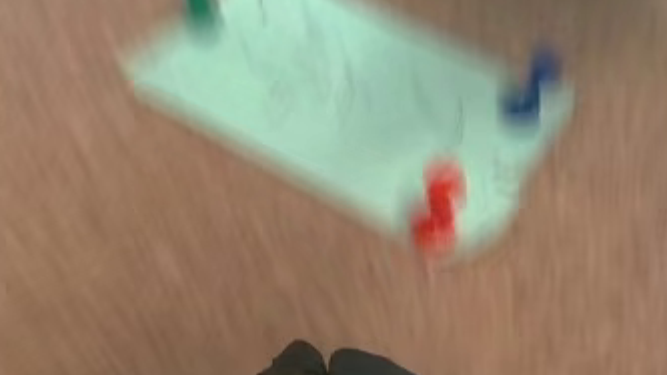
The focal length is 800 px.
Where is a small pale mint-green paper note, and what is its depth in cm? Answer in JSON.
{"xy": [323, 85], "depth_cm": 15.7}
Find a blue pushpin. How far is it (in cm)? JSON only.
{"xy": [523, 99], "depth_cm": 15.9}
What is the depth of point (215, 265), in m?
0.130
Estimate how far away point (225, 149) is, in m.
0.145
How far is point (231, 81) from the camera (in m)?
0.155
